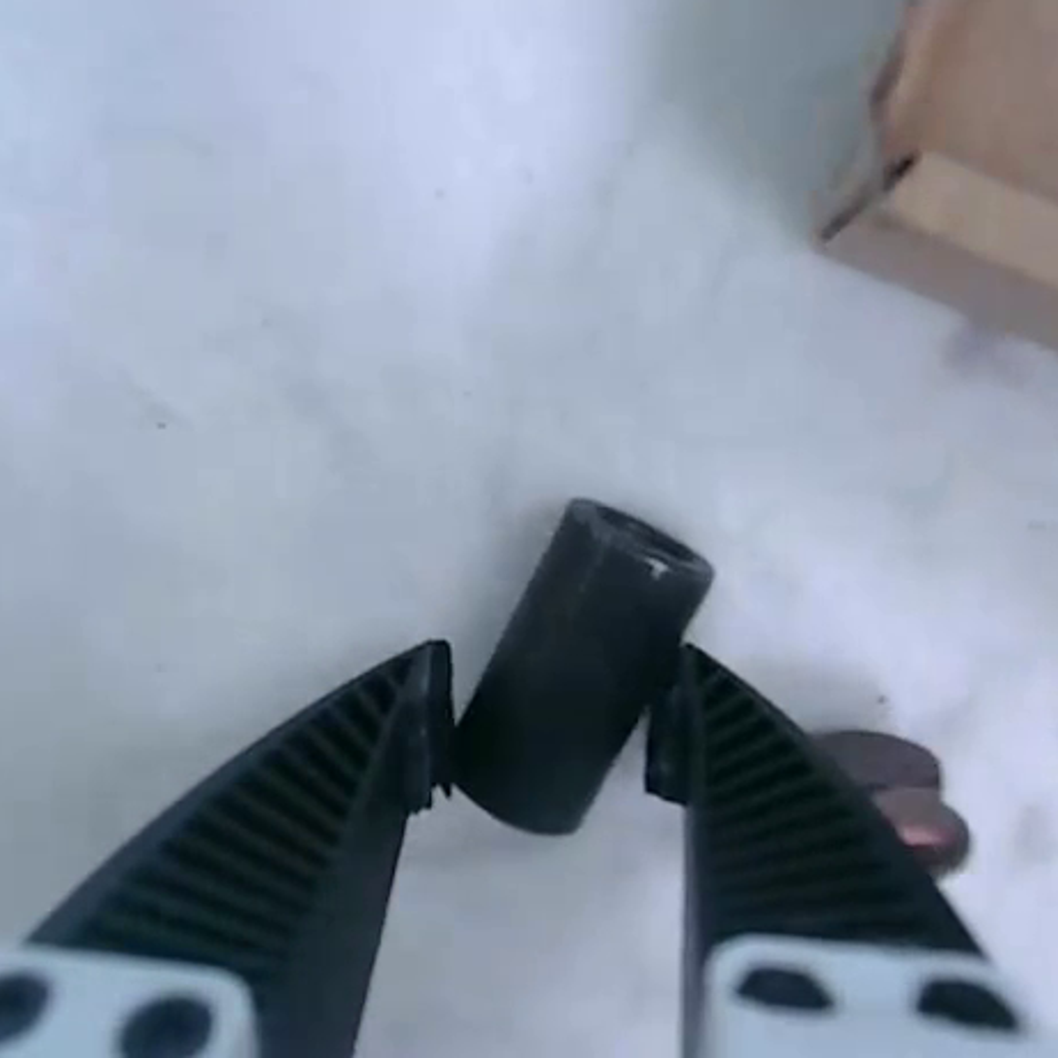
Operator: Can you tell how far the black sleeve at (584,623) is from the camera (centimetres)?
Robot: Estimated at 11.7 cm.
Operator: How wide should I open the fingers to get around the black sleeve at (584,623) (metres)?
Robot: About 0.019 m across.
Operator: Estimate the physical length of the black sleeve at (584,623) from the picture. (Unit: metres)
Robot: Best guess, 0.040 m.
